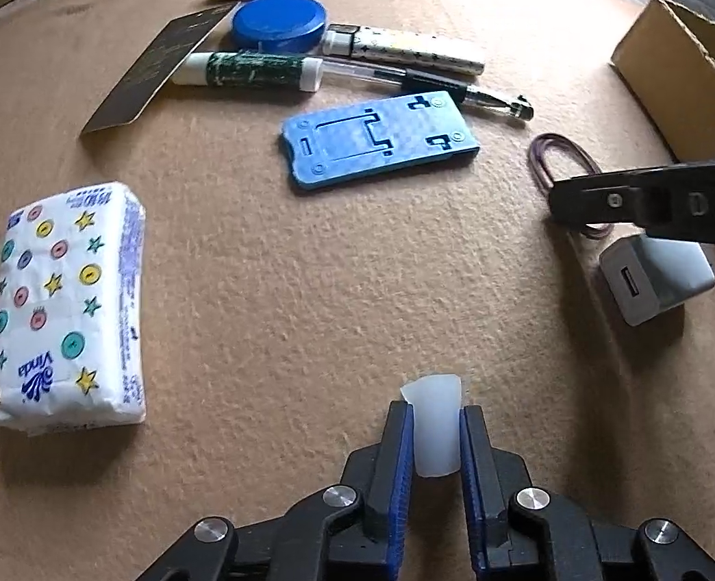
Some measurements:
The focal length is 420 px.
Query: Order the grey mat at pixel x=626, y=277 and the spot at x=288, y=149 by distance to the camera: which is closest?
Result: No grey mat in view
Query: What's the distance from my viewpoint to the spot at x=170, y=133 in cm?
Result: 16.4
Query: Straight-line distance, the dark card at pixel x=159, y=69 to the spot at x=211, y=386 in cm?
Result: 14.3
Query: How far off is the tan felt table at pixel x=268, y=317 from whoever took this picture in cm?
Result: 13.8
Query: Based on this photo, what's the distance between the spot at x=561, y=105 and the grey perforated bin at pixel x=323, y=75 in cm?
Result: Grey perforated bin not found
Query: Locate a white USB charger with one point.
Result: x=651, y=276
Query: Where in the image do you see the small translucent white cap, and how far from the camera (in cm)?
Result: x=433, y=426, 12.1 centimeters
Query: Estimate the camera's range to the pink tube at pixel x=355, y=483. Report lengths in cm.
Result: Not visible
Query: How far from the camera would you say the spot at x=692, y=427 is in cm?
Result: 13.4
